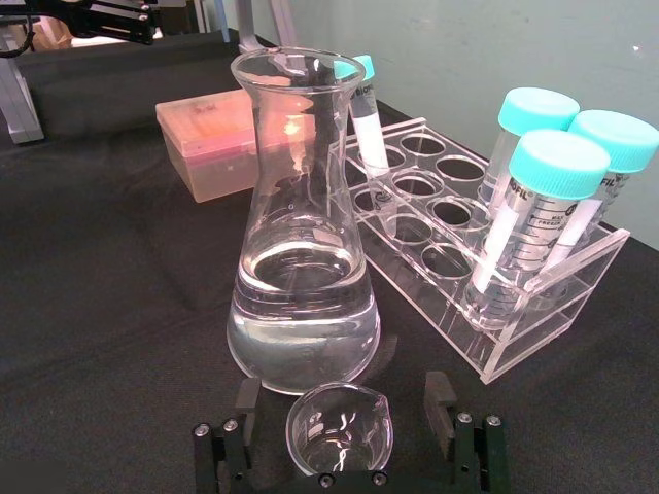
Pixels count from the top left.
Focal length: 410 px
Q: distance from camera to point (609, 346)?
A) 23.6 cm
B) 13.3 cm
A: A
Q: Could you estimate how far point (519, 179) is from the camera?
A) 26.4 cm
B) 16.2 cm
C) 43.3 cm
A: B
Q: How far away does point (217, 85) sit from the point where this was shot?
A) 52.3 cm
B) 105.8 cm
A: A
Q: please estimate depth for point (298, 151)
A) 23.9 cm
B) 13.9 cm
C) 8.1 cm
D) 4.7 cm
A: B
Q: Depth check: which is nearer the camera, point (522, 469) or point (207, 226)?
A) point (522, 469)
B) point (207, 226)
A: A
